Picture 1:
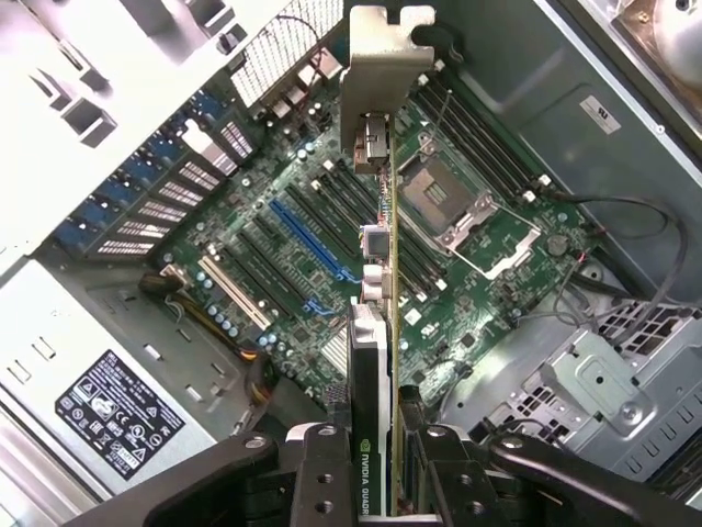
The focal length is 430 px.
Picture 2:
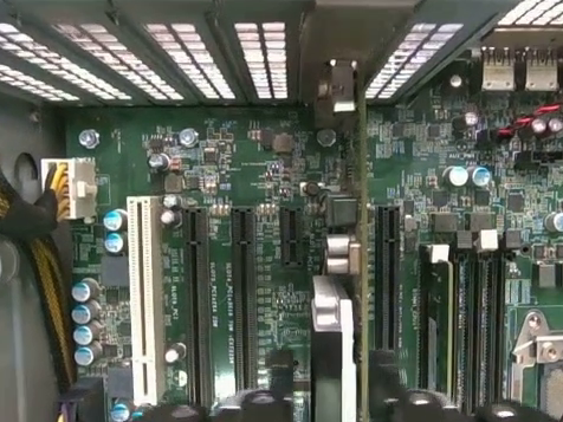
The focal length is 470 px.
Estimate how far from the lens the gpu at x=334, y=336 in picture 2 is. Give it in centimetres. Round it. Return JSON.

{"estimate_cm": 13}

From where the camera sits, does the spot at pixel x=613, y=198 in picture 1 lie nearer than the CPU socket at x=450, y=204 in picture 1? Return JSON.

{"estimate": true}

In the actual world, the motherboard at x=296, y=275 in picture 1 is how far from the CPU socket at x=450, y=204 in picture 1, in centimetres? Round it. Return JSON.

{"estimate_cm": 16}

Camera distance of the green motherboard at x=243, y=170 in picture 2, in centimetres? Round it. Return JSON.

{"estimate_cm": 20}

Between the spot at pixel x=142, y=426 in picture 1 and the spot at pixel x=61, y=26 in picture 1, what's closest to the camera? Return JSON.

{"estimate": "spot at pixel x=142, y=426 in picture 1"}

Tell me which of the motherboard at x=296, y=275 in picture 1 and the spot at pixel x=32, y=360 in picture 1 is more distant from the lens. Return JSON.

{"estimate": "motherboard at x=296, y=275 in picture 1"}

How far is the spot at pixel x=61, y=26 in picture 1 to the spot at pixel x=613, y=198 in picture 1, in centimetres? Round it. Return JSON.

{"estimate_cm": 52}

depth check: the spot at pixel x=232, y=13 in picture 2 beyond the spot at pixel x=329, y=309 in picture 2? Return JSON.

{"estimate": false}

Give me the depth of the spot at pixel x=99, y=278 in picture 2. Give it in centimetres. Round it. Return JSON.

{"estimate_cm": 20}

